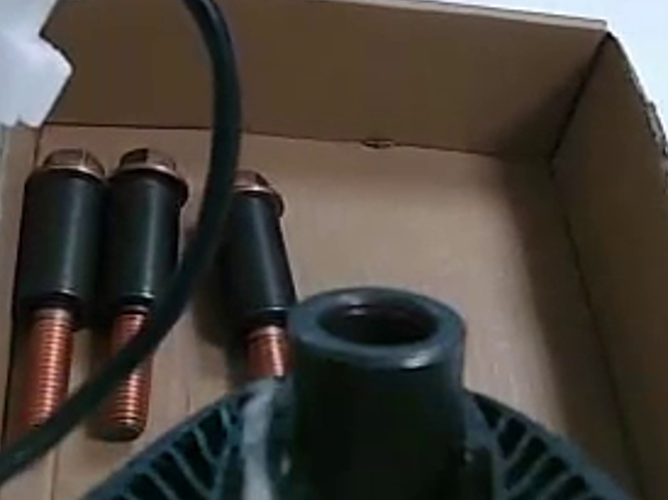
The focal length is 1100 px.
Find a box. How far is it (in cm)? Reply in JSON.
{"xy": [659, 286], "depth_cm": 27.8}
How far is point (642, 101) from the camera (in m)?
0.295
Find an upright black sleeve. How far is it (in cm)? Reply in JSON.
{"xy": [371, 457], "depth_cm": 11.9}
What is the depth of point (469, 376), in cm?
28.4
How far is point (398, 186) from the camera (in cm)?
32.0
